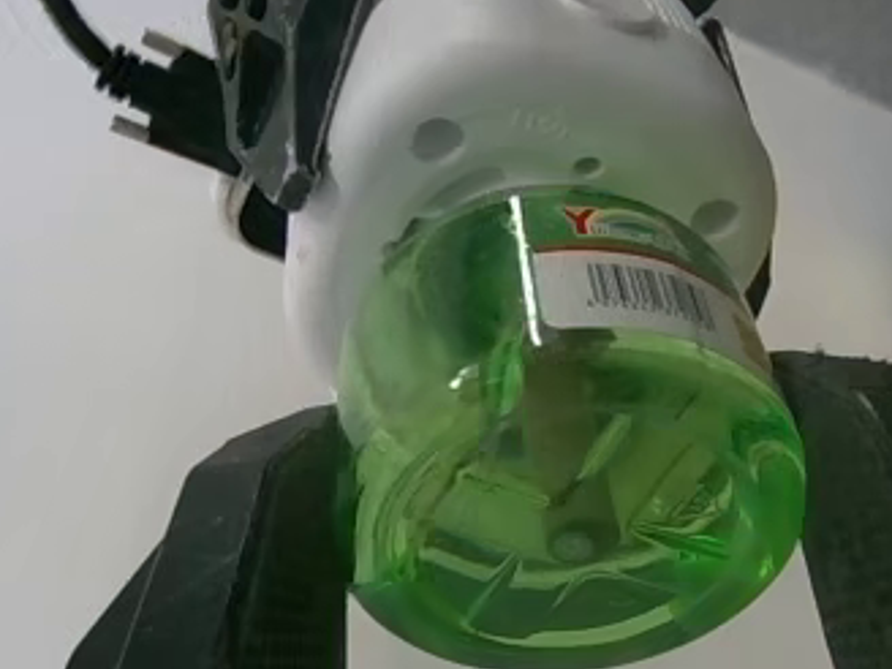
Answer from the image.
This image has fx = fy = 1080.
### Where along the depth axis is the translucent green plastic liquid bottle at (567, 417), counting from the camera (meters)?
0.090 meters.

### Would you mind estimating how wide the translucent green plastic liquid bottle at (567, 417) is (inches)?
1.5 inches.

